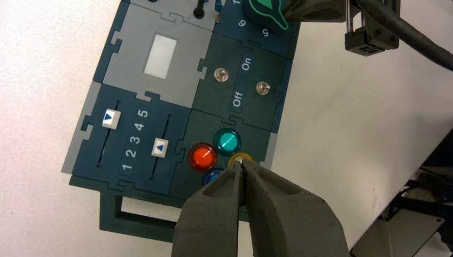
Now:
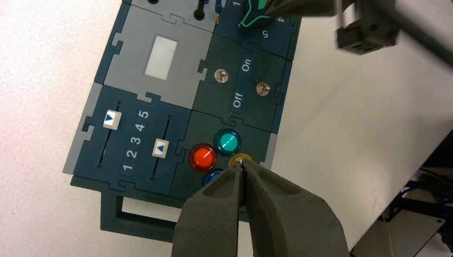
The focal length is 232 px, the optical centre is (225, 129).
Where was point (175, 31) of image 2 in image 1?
[174, 29]
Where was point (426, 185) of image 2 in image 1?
[425, 184]
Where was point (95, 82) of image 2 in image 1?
[94, 81]
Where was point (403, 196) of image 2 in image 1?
[402, 196]
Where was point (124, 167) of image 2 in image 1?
[123, 167]
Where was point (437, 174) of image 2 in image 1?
[436, 173]
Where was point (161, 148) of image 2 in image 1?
[160, 147]
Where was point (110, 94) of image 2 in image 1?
[109, 93]
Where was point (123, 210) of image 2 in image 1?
[123, 209]
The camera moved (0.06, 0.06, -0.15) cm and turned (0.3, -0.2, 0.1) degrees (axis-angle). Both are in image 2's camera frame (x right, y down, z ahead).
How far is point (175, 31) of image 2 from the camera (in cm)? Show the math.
In image 1: (174, 29)
Lens distortion: small
With the camera's turn undone = (174, 29) rotated by (-0.3, 0.2, -0.1) degrees = (175, 31)
Disparity in x = 175 - 175 = 0 px, too small to triangulate
Depth by eye: about 27.8 cm
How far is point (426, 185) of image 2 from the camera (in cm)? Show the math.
In image 1: (425, 184)
Lens distortion: small
With the camera's turn undone = (425, 184) rotated by (-0.3, 0.2, -0.1) degrees = (427, 185)
Disparity in x = 427 - 426 = 1 px, too small to triangulate
Depth by eye: about 43.5 cm
